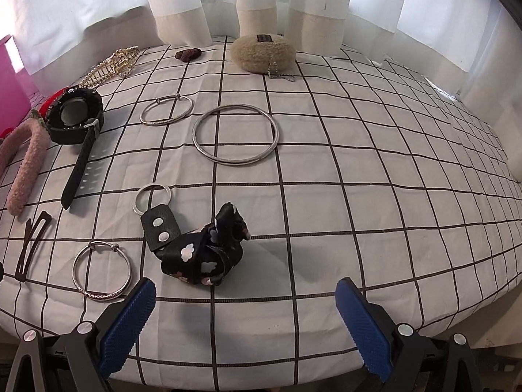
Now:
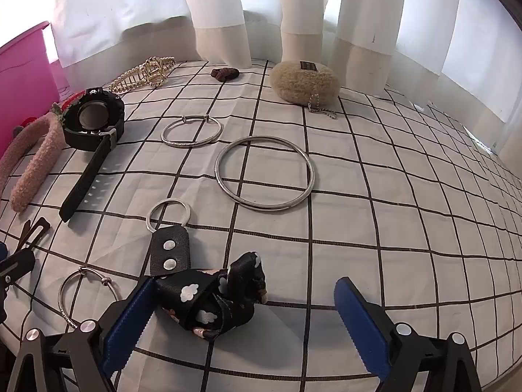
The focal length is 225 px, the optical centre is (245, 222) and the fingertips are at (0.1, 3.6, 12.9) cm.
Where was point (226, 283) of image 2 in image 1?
[216, 233]
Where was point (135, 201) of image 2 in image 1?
[128, 177]
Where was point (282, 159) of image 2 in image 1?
[249, 121]
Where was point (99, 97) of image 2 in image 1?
[77, 94]
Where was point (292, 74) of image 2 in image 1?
[250, 47]
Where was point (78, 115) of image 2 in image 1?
[59, 114]
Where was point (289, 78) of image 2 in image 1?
[247, 51]
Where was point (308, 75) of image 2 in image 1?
[265, 47]
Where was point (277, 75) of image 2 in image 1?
[236, 49]
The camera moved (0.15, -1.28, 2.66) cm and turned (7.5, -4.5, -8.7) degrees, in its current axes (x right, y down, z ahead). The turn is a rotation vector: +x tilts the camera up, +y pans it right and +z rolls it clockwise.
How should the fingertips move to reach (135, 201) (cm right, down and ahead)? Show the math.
Match in image 1: (128, 177)
Lens distortion: too large to triangulate
Depth by eye: about 14.4 cm
Right of the camera: about -7.8 cm
Down from the camera: about -1.5 cm
From the fingertips = (right, down, depth) - fingertips = (-7.8, -1.5, 14.4) - (0.1, 3.6, 12.9) = (-7.9, -5.1, 1.5) cm
Would closing now pinch that exact spot? no
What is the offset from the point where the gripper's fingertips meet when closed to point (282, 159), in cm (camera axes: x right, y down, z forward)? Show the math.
Match in image 1: (249, 121)
Lens distortion: small
Corrected for the turn = (249, 121) rotated by (-7.5, 4.5, 8.7) degrees = (279, 157)
Disparity in x = 279 - 282 = -3 px, too small to triangulate
Depth by eye: about 16.4 cm
Right of the camera: about 2.7 cm
Down from the camera: about -4.8 cm
From the fingertips = (right, down, depth) - fingertips = (2.7, -4.8, 16.4) - (0.1, 3.6, 12.9) = (2.6, -8.4, 3.5) cm
Would closing now pinch that exact spot? no
